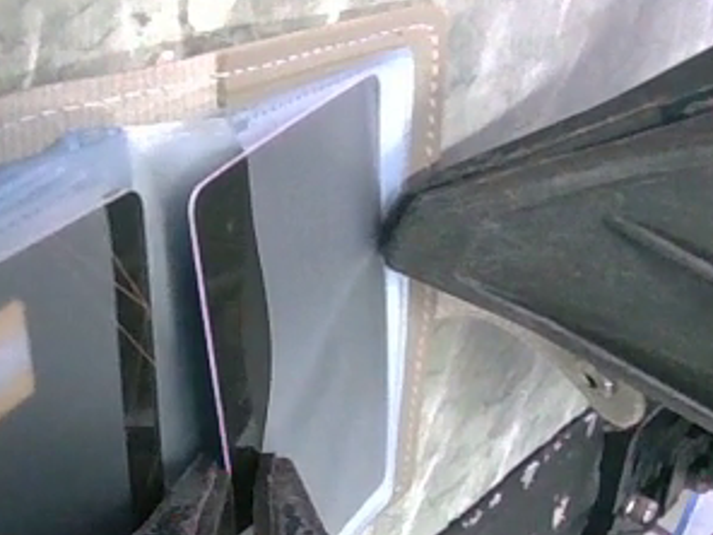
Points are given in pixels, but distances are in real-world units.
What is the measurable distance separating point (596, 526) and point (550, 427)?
0.074 metres

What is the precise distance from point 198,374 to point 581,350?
6.9 centimetres

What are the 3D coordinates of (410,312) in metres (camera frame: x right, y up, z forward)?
(0.011, -0.009, 0.192)

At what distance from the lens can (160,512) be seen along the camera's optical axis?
0.374 ft

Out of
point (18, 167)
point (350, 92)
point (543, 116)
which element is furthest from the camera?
point (543, 116)

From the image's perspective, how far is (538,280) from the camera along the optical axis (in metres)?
0.163

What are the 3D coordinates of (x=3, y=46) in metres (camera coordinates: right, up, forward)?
(-0.040, 0.025, 0.106)

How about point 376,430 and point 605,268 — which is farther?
point 376,430

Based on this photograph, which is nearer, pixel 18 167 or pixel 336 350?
pixel 18 167

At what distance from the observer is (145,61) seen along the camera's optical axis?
0.123m

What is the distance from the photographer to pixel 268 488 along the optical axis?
126 millimetres

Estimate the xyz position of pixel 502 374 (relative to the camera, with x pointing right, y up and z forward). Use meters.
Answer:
(0.037, -0.028, 0.242)

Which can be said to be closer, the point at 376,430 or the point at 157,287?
the point at 157,287

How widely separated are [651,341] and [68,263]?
109mm

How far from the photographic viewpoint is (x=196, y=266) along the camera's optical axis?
125mm

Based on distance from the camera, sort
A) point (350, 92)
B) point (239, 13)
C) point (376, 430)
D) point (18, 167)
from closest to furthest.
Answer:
point (18, 167) < point (239, 13) < point (350, 92) < point (376, 430)

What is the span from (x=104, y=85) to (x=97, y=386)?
0.123 feet

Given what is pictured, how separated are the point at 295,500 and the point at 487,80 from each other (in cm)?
10.6

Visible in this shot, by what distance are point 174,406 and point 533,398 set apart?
0.521ft

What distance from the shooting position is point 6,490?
0.098 m

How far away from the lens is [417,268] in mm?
163

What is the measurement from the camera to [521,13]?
19.9cm

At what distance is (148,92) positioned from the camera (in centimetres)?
12.4
